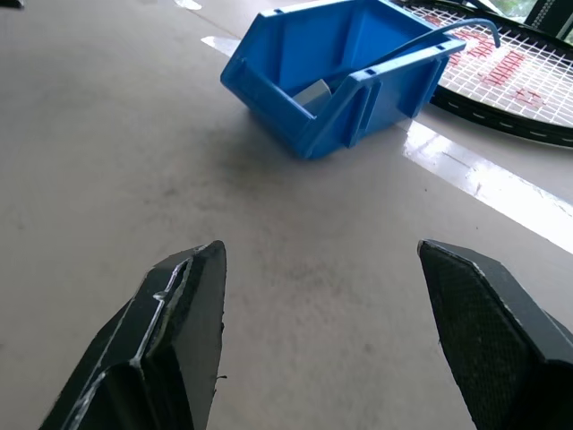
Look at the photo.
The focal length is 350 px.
Estimate the camera's range to the bin @ (295, 133). Report lengths in cm. Tell me briefly.
Answer:
27.3 centimeters or so.
Quick one: depth of pixel (340, 297)? Report lengths in cm. Tell me briefly.
Answer:
20.0 centimeters from the camera.
How far back from the lens is pixel (226, 133)? Report lengths in cm. Answer in a sentence.
Answer:
It's 30.0 centimeters away.
Depth of pixel (309, 141) from the viewer? Report lengths in cm. Tell me briefly.
Answer:
Maybe 26.6 centimeters.
Report the depth value at pixel (567, 140). Report lengths in cm. Answer in a sentence.
Answer:
It's 34.8 centimeters away.
I need to know which is nearer the camera, pixel (287, 242) or pixel (390, 406). Tell me briefly.
Answer:
Pixel (390, 406).
